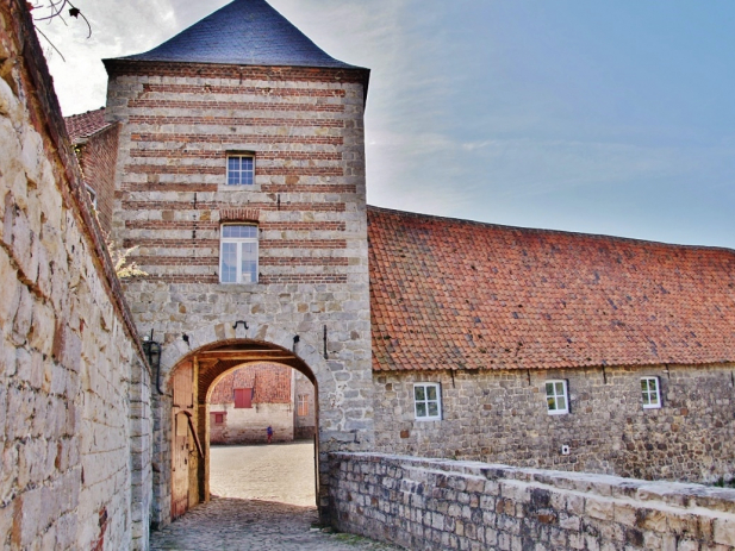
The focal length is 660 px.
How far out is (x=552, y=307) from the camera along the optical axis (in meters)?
15.9

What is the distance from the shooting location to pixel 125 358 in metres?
7.08

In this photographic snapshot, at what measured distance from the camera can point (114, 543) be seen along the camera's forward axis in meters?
5.91

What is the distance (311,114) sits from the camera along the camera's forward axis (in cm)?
1178

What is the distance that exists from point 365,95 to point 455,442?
270 inches

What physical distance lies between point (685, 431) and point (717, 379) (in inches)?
74.6

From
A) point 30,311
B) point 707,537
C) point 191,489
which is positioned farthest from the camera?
point 191,489

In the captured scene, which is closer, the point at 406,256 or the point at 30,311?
the point at 30,311

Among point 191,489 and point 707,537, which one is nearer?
point 707,537

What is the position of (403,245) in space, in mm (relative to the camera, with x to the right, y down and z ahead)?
(844, -700, 15435)

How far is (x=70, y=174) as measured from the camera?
3.30 meters

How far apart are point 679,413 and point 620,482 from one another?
12229mm

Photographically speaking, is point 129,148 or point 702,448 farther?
point 702,448

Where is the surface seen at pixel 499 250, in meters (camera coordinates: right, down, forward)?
(3.46, -0.65, 17.06)

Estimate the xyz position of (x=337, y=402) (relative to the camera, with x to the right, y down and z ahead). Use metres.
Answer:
(-0.50, 2.15, 11.10)

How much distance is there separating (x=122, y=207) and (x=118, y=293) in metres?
5.95

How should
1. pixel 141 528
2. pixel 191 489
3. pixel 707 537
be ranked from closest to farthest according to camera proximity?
1. pixel 707 537
2. pixel 141 528
3. pixel 191 489

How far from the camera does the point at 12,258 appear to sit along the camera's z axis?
2.38 meters

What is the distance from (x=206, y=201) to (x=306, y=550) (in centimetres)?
587

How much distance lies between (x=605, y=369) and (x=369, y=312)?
616 centimetres

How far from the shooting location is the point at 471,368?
1297 centimetres

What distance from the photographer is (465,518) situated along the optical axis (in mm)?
6349

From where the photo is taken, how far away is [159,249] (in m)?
11.1
